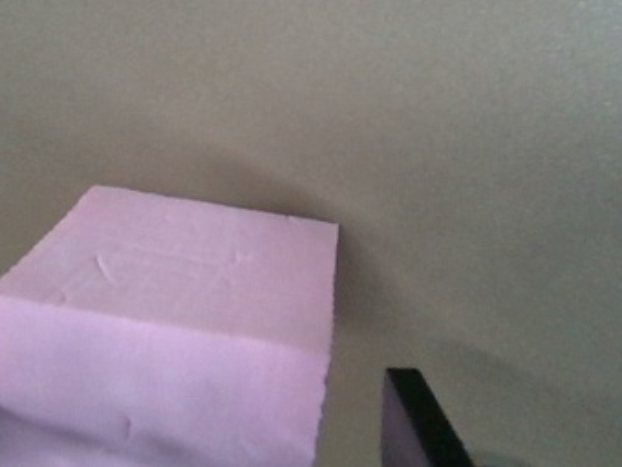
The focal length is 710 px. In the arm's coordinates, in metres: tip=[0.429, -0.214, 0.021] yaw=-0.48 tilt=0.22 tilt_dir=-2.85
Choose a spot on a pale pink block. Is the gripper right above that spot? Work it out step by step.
Pale pink block: at (165, 392)
Spot straight below the gripper: (175, 402)
Offset right in the image ≈ 0.006 m
Offset up in the image ≈ 0.025 m
Image right, in the arm's axes = (cos(yaw), sin(yaw)) = (cos(-0.48), sin(-0.48)) = (0.887, -0.462)
Image up, in the arm's axes = (-sin(yaw), cos(yaw)) = (0.462, 0.887)
Move = offset right × image right + offset up × image up = 0.006 × (0.887, -0.462) + 0.025 × (0.462, 0.887) = (0.017, 0.019) m
Target = tip + move = (0.429, -0.214) + (0.017, 0.019) = (0.446, -0.195) m
Distance to move = √(0.017² + 0.019²) = 0.025 m
Lined up (within 0.02 m)? 0.025 ≥ 0.02, so no
